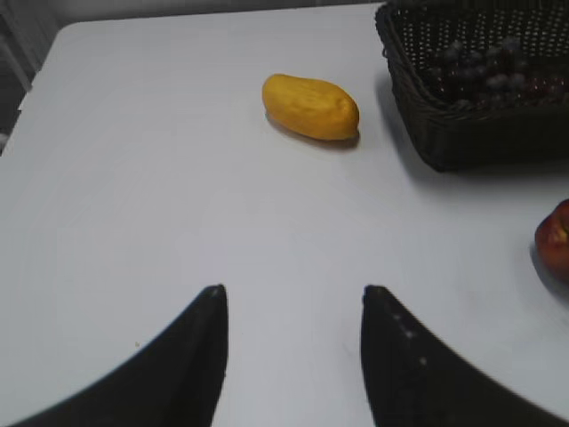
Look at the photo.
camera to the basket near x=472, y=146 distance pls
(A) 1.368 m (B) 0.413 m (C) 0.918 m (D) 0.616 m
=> B
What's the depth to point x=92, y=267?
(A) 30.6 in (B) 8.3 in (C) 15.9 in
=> C
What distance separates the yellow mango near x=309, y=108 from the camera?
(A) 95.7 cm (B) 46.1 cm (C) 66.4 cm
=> B
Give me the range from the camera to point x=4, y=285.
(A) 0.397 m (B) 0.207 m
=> A
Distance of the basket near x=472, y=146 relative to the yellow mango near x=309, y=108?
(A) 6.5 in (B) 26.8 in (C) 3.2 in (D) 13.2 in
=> A
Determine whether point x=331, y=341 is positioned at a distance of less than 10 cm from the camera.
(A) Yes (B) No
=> B
